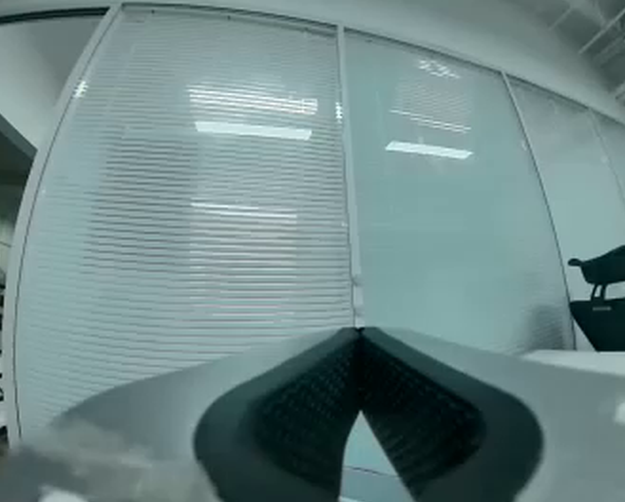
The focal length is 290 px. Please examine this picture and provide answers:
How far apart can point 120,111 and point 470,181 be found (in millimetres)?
1417

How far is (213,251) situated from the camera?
870mm

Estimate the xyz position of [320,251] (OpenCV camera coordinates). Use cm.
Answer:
(2.4, 0.4, 93.1)

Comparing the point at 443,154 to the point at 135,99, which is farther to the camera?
the point at 443,154

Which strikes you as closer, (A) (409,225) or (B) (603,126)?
(A) (409,225)

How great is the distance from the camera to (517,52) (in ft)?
4.467

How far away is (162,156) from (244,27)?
70.7 cm

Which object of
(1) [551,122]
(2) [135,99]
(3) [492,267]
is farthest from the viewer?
(1) [551,122]

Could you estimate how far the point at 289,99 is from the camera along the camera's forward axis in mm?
997

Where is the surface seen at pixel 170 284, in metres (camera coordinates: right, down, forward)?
(-0.415, 0.108, 0.829)

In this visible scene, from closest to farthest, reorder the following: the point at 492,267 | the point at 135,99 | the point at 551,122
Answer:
1. the point at 135,99
2. the point at 492,267
3. the point at 551,122

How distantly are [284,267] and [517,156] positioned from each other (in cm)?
126.5

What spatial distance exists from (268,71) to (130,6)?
2.541ft

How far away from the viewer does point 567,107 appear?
140.7 cm

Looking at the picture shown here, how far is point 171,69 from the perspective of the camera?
92.4 centimetres

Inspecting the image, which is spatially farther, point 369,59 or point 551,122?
point 551,122

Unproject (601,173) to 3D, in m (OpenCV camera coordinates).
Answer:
(1.988, -0.413, 1.366)

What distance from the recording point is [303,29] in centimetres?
106.7

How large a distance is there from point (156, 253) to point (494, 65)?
6.366 ft

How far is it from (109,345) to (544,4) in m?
3.445

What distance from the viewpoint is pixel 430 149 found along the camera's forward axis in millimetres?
1077

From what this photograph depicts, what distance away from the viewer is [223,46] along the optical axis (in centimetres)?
98.0

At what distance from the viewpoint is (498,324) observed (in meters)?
1.017
